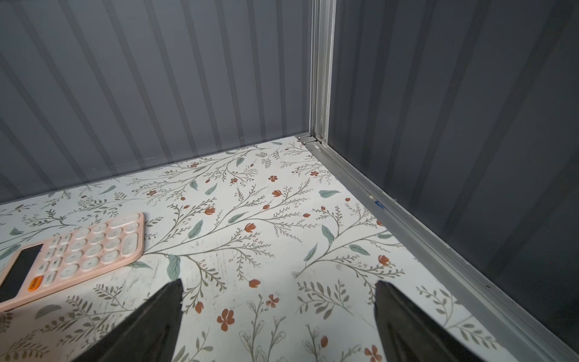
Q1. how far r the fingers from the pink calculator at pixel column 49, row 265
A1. 29.9 centimeters

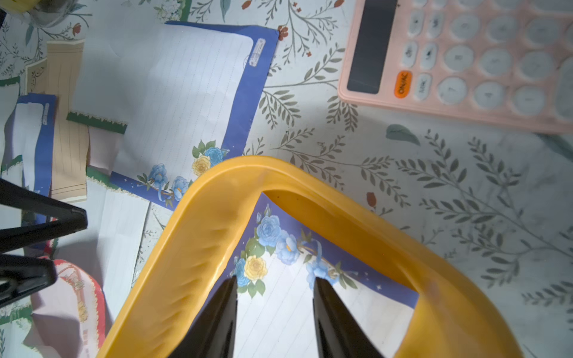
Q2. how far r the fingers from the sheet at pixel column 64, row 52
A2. 36.3 centimeters

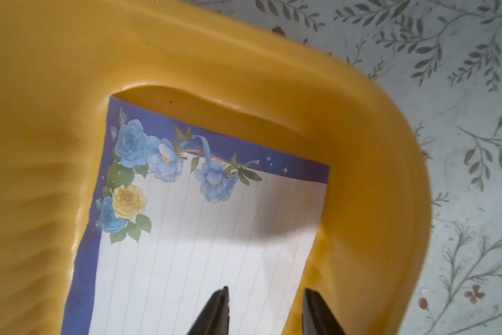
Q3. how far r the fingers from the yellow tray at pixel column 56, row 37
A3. 12.4 centimeters

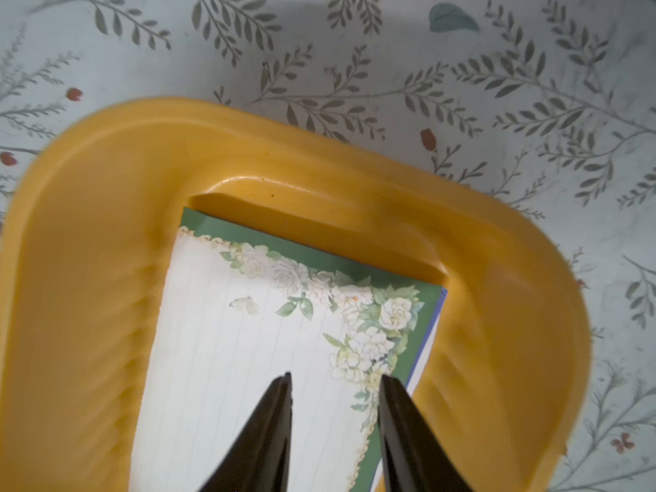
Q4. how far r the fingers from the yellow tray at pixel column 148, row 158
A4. 9.5 centimeters

